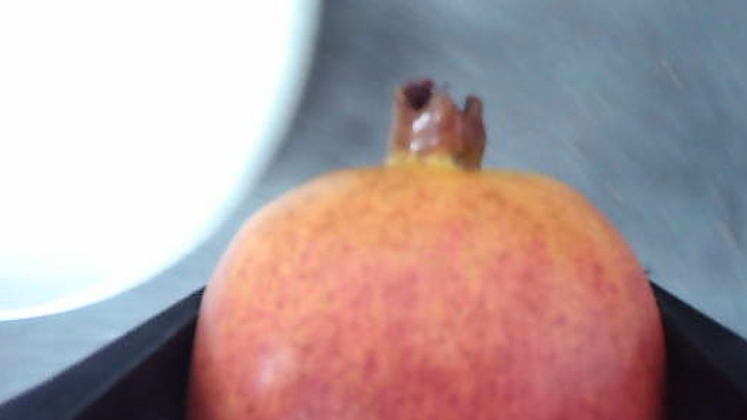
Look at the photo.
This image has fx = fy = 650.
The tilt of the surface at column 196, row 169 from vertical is 61 deg.
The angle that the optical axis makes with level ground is 75 deg.
